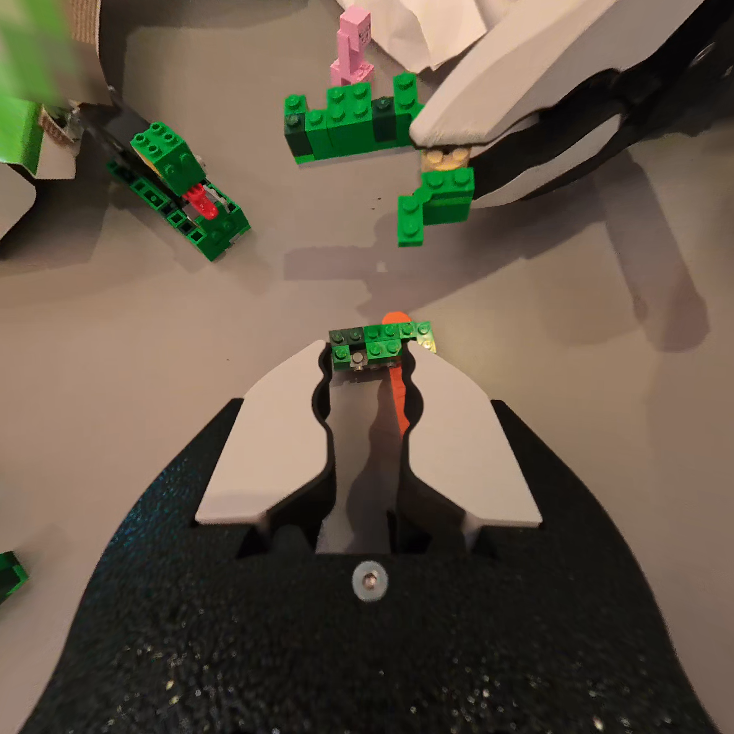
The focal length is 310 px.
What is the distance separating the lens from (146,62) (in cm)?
22.2

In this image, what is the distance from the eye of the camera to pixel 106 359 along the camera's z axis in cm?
16.4

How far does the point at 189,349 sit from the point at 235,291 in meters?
0.040

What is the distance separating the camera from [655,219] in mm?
180

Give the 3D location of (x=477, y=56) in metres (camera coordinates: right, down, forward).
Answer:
(0.030, -0.083, 0.083)

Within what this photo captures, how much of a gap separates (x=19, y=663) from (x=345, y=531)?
144 millimetres

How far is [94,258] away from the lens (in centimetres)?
18.0

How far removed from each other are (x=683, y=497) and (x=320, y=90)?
1.032 ft

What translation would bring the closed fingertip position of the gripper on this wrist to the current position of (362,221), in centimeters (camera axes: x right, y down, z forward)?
(-0.2, -7.8, 4.0)

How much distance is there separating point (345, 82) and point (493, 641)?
0.927 feet

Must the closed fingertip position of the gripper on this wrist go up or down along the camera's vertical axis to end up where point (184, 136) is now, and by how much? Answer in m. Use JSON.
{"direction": "up", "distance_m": 0.143}

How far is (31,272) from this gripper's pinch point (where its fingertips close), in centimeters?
20.2

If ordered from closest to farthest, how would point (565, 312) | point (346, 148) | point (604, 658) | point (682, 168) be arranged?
point (604, 658)
point (346, 148)
point (565, 312)
point (682, 168)

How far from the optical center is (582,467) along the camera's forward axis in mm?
146

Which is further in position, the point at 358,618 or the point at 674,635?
the point at 674,635

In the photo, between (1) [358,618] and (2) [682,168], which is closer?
(1) [358,618]

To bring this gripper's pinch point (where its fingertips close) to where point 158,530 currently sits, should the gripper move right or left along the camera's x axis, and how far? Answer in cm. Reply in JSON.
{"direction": "left", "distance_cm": 4.1}

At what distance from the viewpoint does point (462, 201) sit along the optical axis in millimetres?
101

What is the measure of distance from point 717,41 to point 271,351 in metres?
0.204

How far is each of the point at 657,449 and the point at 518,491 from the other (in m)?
0.132

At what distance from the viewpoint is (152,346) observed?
0.542 ft

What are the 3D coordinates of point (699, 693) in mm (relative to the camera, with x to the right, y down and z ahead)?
(132, 129, 122)

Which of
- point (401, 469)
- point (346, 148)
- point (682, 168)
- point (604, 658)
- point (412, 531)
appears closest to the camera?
point (604, 658)

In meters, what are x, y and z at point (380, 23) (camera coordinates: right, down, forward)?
(0.009, -0.227, 0.203)

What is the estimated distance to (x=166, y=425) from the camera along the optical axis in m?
0.154

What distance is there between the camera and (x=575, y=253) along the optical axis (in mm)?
175

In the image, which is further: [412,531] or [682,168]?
[682,168]
